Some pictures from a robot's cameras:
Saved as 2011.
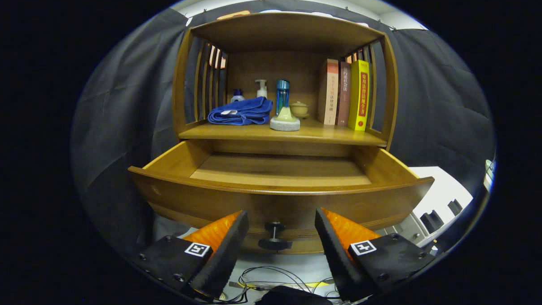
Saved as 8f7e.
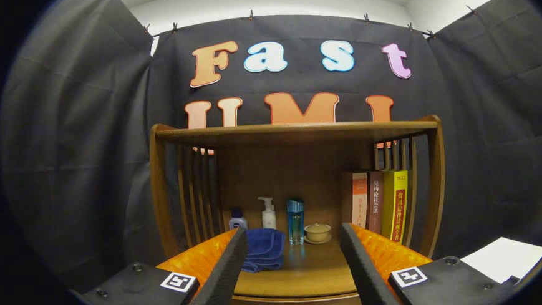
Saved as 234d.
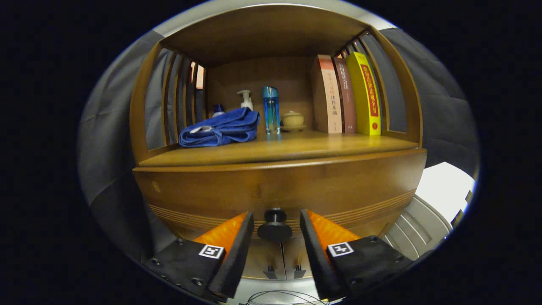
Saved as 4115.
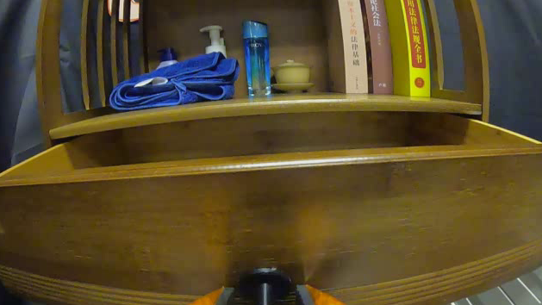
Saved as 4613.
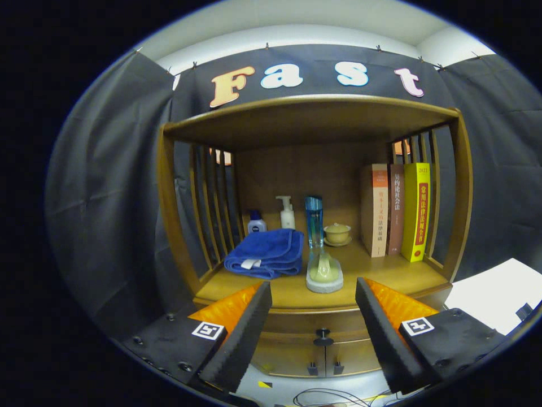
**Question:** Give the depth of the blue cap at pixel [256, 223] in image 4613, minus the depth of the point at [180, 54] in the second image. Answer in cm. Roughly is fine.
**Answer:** -49 centimetres

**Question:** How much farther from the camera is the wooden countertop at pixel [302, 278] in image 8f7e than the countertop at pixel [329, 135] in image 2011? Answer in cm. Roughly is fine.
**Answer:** 8 centimetres

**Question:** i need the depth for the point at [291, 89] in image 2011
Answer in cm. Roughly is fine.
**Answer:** 60 centimetres

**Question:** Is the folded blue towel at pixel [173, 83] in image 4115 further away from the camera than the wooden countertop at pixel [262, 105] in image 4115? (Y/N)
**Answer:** Y

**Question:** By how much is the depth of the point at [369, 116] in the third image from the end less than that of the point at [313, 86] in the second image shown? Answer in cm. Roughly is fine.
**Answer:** 74 centimetres

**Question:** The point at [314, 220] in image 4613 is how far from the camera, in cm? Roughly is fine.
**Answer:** 56 centimetres

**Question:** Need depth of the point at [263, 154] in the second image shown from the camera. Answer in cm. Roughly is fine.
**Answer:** 72 centimetres

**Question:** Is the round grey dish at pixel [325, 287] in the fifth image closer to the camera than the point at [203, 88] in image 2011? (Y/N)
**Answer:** Y

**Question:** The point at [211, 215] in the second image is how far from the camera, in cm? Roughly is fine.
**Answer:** 62 centimetres

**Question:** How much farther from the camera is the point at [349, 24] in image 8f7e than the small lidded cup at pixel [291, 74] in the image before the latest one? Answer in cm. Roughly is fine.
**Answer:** 55 centimetres

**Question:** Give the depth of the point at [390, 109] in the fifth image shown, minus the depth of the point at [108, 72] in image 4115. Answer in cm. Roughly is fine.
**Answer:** -21 centimetres

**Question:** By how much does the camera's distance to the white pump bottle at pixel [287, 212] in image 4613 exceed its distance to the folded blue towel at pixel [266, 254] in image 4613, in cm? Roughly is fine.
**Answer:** 17 centimetres

